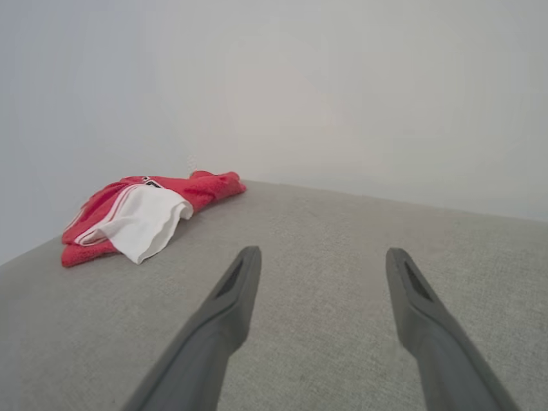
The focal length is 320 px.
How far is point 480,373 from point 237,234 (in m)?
0.33

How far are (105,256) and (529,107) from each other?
0.59m

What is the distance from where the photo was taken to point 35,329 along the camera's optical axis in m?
0.33

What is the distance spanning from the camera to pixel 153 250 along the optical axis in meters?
0.38

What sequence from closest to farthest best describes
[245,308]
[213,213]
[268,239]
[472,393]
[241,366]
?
[472,393], [245,308], [241,366], [268,239], [213,213]

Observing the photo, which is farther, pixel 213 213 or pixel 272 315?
pixel 213 213

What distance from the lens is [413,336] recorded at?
0.261 feet

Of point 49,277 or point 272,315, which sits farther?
point 49,277

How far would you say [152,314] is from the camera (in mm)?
291

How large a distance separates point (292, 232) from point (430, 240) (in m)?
0.14

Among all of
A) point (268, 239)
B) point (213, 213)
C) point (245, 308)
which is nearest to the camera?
point (245, 308)

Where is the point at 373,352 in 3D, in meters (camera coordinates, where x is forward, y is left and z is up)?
(0.196, -0.063, -0.093)

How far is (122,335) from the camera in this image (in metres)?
0.28

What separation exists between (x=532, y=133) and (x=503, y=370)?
38.0 cm

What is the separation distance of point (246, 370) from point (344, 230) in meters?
0.17

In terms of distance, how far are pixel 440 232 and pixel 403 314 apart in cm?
24.0

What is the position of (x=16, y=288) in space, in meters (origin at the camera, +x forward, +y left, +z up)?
(0.419, 0.308, -0.099)

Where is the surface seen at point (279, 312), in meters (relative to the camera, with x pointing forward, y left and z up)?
(0.248, -0.004, -0.082)

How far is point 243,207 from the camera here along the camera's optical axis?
1.481 ft

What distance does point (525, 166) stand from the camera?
1.347 feet

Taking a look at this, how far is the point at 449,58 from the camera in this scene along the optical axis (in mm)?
416

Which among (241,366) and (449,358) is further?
(241,366)

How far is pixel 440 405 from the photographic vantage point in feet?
0.21
